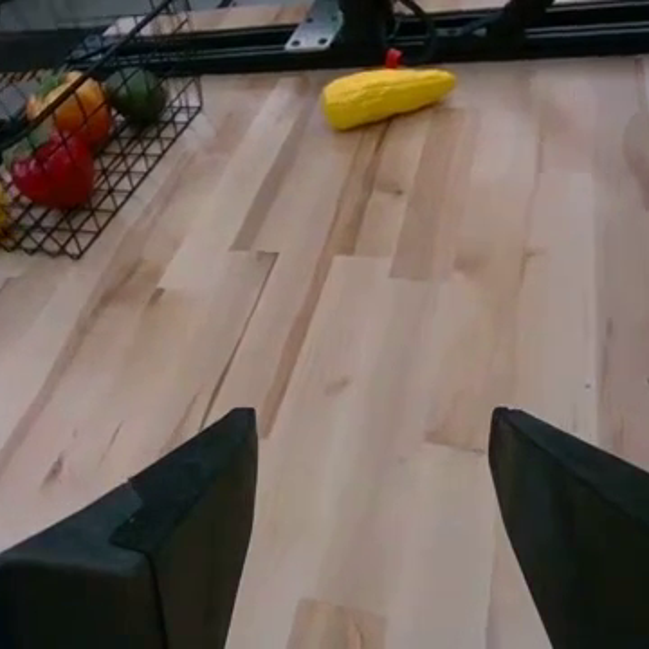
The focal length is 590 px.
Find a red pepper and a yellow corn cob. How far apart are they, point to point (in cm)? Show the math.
Red pepper: at (51, 172), depth ≈ 49.7 cm
Yellow corn cob: at (372, 96), depth ≈ 51.4 cm
Offset in the image plane ≈ 28.5 cm
Depth offset = 51.4 - 49.7 = 1.7 cm
Straight-line distance = √(offset in the image plane² + depth offset²) = √(28.5² + 1.7²) = 28.6 cm
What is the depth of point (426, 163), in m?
0.485
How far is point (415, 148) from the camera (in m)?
0.501
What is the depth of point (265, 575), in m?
0.292
